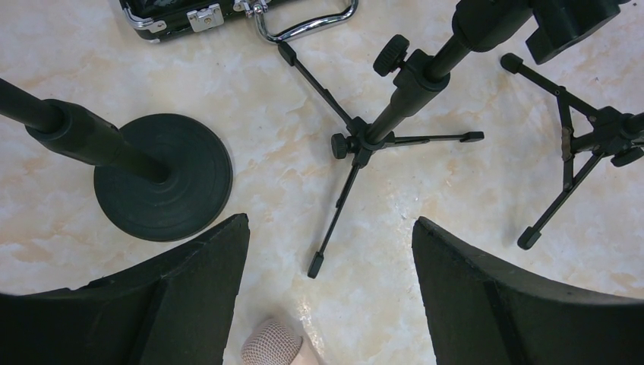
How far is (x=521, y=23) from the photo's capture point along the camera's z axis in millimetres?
108

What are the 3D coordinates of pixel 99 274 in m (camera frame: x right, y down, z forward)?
(-0.187, 0.075, 0.267)

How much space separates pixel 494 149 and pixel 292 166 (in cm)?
20.7

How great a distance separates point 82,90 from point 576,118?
0.49 meters

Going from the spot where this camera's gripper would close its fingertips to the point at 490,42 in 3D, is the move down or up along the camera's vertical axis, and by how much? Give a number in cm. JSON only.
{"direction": "up", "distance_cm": 7.0}

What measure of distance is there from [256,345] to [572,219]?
0.33m

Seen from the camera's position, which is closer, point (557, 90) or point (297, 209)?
point (297, 209)

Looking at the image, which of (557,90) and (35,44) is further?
(557,90)

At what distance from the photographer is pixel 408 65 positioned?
16.2cm

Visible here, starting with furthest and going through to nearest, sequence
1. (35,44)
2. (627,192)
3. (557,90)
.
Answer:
1. (627,192)
2. (557,90)
3. (35,44)

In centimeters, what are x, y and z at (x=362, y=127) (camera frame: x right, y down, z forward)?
(2.9, -4.5, 27.0)

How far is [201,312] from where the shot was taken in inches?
3.80

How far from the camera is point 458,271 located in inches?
3.72

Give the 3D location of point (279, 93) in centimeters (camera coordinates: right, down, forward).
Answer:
(-4.6, -8.4, 31.0)

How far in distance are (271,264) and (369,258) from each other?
8.8cm

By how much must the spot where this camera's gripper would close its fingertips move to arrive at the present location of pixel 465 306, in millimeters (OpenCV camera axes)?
(38, 15, -59)

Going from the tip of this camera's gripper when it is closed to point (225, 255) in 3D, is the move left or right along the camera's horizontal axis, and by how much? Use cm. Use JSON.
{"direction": "left", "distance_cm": 3.6}

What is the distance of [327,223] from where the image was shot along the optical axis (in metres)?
0.30

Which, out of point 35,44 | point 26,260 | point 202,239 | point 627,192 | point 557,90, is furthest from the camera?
point 627,192

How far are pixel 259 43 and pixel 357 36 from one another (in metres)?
0.10

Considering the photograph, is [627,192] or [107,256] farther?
[627,192]

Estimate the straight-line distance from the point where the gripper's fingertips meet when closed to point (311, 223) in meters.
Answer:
0.15

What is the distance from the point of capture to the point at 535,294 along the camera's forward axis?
6.4 centimetres

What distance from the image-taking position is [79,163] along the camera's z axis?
0.28m

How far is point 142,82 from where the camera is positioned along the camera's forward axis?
0.29 metres

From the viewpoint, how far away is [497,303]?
2.86 inches
